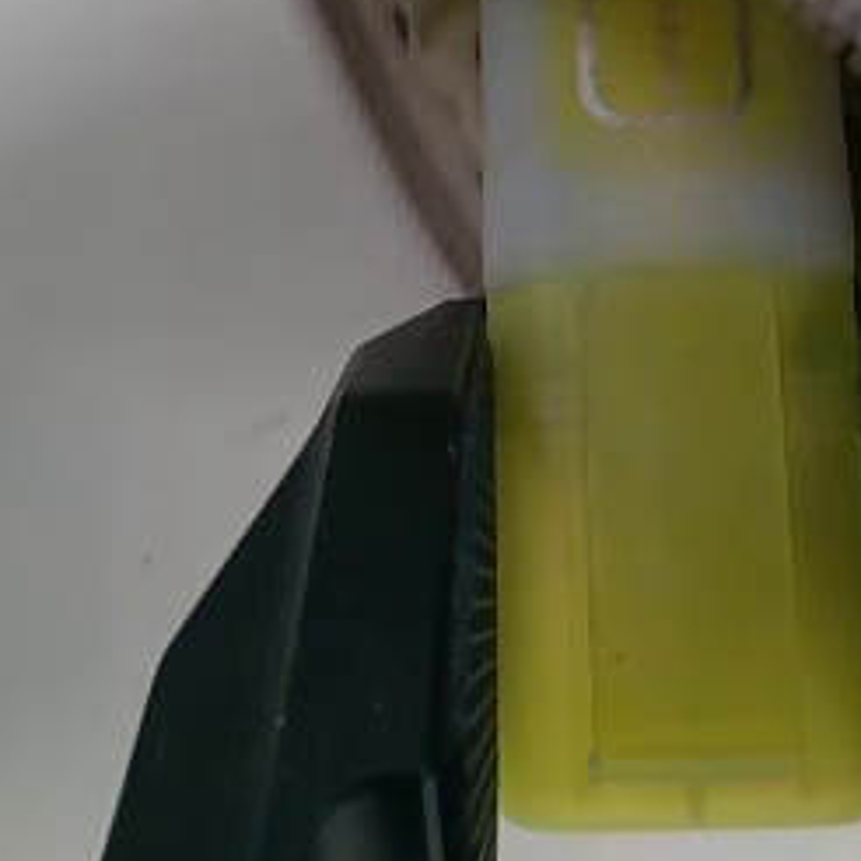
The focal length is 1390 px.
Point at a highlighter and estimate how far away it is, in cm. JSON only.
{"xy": [677, 547], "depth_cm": 8.4}
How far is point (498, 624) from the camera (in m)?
0.09
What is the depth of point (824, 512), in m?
0.09
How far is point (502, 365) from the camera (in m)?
0.09
